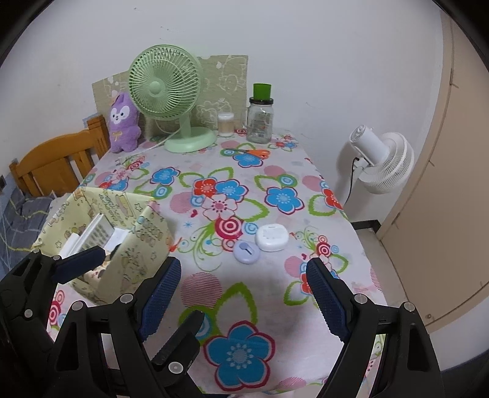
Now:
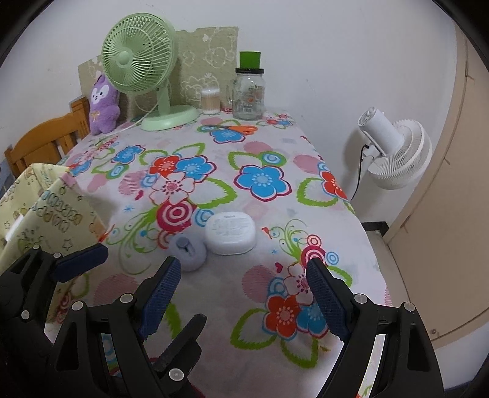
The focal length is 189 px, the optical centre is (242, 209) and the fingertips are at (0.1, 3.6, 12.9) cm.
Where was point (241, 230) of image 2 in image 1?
[281, 235]
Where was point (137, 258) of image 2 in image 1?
[209, 260]
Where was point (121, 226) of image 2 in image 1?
[187, 238]
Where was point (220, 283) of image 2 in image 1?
[271, 268]
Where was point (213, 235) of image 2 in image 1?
[264, 240]
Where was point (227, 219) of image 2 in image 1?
[271, 229]
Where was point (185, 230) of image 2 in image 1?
[240, 237]
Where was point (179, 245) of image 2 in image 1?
[242, 247]
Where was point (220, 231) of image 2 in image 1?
[268, 237]
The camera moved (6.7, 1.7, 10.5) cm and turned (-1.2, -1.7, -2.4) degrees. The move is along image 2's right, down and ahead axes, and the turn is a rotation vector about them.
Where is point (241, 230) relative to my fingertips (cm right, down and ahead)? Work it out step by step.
In image 1: (281, 235)
Lens distortion: small
Corrected for the turn = (281, 235) rotated by (1.2, 1.7, 2.4) degrees = (286, 233)
Parallax in x = 286 - 241 = 45 px
Pixels from centre = 286 - 242 = 44 px
Depth = (focal length * move right - pixels from centre * move ahead) / parallax = (189 * 6.7 - 44 * 10.5) / 45 = (1266.3 - 462) / 45 = 804.3 / 45 = 17.9 cm
Right of the camera = (x - centre x) * depth / focal length = (241 - 242) * 17.9 / 189 = -0.1 cm
Down from the camera = (y - centre y) * depth / focal length = (230 - 209) * 17.9 / 189 = 2.0 cm
From the fingertips = (right, down, depth) - fingertips = (-0.1, 2.0, 17.9) - (0.1, 3.6, 12.9) = (-0.2, -1.6, 5.0) cm
Between the fingers? no
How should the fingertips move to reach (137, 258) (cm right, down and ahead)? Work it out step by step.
In image 1: (209, 260)
Lens distortion: too large to triangulate
Depth ~ 17.2 cm
Right of the camera ~ -11.1 cm
Down from the camera ~ 5.1 cm
From the fingertips = (right, down, depth) - fingertips = (-11.1, 5.1, 17.2) - (0.1, 3.6, 12.9) = (-11.2, 1.5, 4.3) cm
Between the fingers? no
